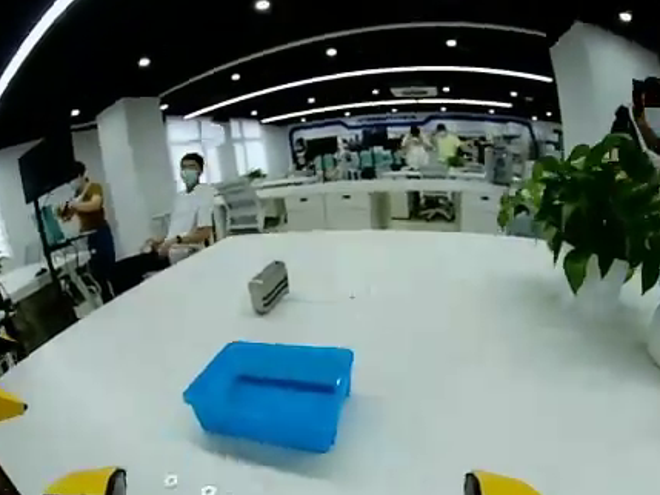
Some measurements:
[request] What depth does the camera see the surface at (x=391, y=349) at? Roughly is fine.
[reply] 541 millimetres.
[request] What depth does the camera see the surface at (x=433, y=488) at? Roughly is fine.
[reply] 249 millimetres.
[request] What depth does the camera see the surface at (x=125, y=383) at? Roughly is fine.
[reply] 451 millimetres.
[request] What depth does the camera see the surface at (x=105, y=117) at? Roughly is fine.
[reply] 3152 millimetres.
